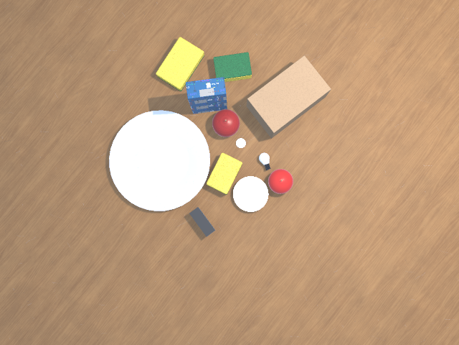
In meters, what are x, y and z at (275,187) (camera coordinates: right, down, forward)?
(0.110, 0.037, 1.424)

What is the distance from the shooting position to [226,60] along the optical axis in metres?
1.46

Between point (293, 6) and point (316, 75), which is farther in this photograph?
point (293, 6)

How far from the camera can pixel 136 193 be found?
1461 mm

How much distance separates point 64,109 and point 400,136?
0.85 m

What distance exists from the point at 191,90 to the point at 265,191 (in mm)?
324

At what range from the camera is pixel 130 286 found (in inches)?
57.24

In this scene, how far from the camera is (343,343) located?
1.44 m

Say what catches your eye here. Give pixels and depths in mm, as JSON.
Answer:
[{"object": "bowl", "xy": [250, 193], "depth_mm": 1467}, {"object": "box", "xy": [206, 95], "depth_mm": 1310}]

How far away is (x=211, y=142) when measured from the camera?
148.3cm

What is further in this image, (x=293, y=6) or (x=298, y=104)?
(x=293, y=6)

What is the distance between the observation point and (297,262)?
1.46 m

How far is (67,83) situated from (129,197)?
335mm

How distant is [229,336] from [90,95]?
691mm

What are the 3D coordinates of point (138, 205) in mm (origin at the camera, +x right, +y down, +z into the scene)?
(-225, 80, 1453)

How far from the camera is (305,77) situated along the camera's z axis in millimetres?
1402

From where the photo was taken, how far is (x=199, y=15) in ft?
4.96
